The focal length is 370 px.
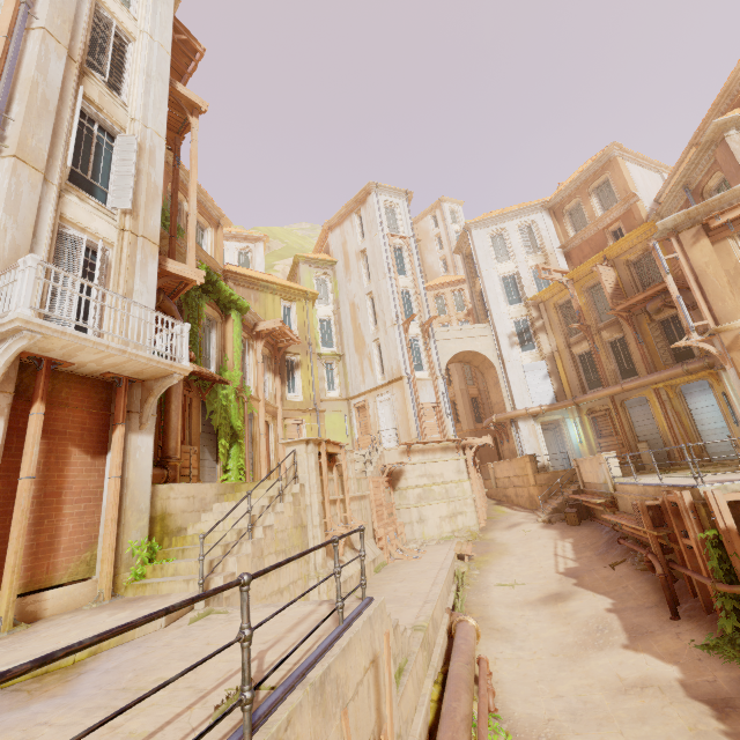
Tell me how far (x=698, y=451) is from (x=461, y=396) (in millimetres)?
18445

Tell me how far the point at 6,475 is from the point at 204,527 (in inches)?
160

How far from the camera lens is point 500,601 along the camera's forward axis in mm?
12188

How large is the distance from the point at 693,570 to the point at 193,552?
11620 mm

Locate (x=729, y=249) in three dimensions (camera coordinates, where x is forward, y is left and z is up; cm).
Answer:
(1300, -1261, 425)

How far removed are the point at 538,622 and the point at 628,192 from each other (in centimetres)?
2587

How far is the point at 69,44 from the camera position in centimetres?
915

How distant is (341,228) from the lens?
105ft

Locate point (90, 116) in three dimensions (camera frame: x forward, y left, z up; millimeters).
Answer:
(9719, 7335, 6666)

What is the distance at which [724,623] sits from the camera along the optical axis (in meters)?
7.83

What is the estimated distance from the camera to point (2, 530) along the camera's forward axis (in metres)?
6.04

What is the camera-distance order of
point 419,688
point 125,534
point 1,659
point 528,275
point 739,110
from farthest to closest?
point 528,275 > point 739,110 > point 125,534 > point 419,688 > point 1,659

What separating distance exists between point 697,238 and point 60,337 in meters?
19.1

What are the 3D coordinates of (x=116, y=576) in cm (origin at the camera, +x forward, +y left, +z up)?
(708, 486, -395)

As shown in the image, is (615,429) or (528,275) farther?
(528,275)

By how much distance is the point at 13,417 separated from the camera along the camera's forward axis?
6500 millimetres

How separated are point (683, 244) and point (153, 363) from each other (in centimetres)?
1785

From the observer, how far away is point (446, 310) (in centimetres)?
4506

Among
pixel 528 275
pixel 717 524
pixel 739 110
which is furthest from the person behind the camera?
pixel 528 275

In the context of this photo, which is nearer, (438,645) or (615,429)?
(438,645)

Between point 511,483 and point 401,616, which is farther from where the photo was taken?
point 511,483

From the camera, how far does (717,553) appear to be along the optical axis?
26.5 feet

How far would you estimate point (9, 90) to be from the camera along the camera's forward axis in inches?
310
